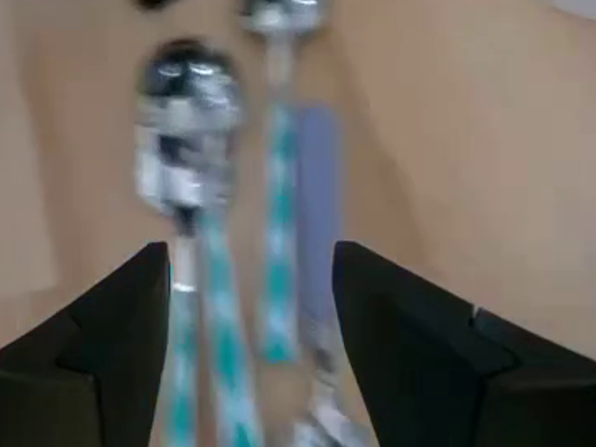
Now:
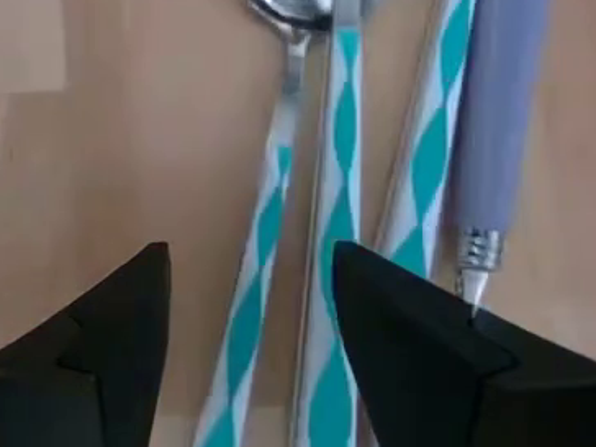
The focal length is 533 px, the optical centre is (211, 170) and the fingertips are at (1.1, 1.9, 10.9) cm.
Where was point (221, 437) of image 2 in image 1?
out of view
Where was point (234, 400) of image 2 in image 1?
out of view
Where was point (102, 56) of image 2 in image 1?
[71, 257]
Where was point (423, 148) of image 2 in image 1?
[276, 274]
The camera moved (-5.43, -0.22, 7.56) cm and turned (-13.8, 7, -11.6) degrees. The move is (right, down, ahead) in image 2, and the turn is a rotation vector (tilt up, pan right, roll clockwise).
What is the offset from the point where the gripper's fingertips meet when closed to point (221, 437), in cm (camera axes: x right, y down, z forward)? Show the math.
In image 1: out of view, so can't triangulate
Depth ≈ 12.1 cm
Right of the camera = (x − centre x) × depth ÷ focal length = (221 − 211) × 12.1 ÷ 533 = 0.2 cm
Down from the camera = (y − centre y) × depth ÷ focal length = (437 − 170) × 12.1 ÷ 533 = 6.1 cm
From the fingertips = (right, down, depth) − fingertips = (0.2, 6.1, 12.1) − (1.1, 1.9, 10.9) = (-0.9, 4.2, 1.2) cm
Is that point where the fingertips would close? no
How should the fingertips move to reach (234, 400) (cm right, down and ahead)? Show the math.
In image 1: out of view, so can't triangulate
Depth ≈ 12.2 cm
Right of the camera = (x − centre x) × depth ÷ focal length = (234 − 211) × 12.2 ÷ 533 = 0.5 cm
Down from the camera = (y − centre y) × depth ÷ focal length = (400 − 170) × 12.2 ÷ 533 = 5.3 cm
From the fingertips = (right, down, depth) − fingertips = (0.5, 5.3, 12.2) − (1.1, 1.9, 10.9) = (-0.6, 3.4, 1.3) cm
Is that point where the fingertips would close? no
